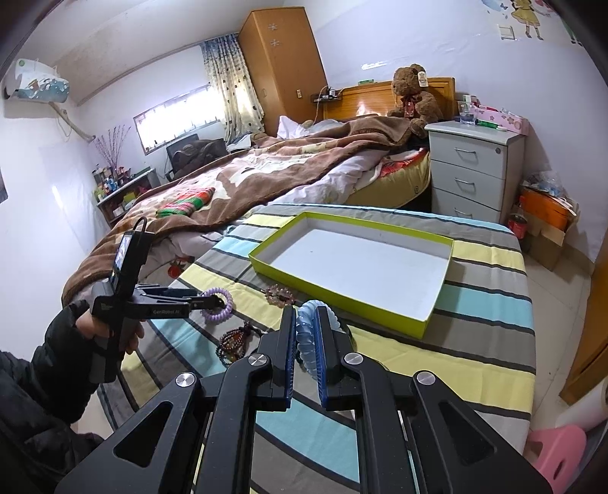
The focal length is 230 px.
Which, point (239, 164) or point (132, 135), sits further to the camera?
point (132, 135)

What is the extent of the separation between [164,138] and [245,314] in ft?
9.53

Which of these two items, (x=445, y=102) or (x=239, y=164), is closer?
(x=445, y=102)

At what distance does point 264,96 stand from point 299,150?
1.46 metres

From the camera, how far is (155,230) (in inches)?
30.83

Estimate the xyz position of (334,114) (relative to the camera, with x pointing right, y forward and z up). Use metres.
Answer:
(0.305, 1.943, 1.355)

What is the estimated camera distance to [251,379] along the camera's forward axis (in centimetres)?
6.8

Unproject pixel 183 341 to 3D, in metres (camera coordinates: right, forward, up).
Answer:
(-0.171, 0.290, -0.123)

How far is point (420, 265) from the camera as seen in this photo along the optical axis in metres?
0.30

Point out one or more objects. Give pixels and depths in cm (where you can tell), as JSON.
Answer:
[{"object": "shallow green box", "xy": [342, 304], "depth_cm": 26.5}, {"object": "purple coil", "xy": [219, 304], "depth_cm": 32.5}, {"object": "light blue coil hair tie", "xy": [310, 342]}, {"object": "brown blanket", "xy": [266, 167]}]

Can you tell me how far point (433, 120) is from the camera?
898 millimetres

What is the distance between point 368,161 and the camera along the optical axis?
895 mm

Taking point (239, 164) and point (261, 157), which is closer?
point (239, 164)

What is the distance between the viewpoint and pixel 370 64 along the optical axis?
134.2 centimetres

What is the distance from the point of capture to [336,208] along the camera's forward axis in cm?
48.9

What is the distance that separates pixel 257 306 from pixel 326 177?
2.000ft

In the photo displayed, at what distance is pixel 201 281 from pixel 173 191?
1.41m

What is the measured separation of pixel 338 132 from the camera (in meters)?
1.28
